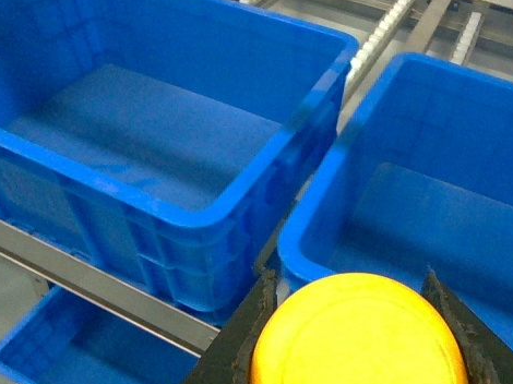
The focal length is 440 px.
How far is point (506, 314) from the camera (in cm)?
46.4
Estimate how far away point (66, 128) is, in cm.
59.3
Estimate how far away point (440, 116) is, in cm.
51.5
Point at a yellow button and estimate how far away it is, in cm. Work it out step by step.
Position in the image: (358, 362)
Endpoints: (252, 358), (462, 358)
Apparent size = 462 − 252 = 210 px
True size ≈ 3.5 cm
Depth = focal length × true size ÷ apparent size = 440 × 3.5 ÷ 210 = 7.3 cm
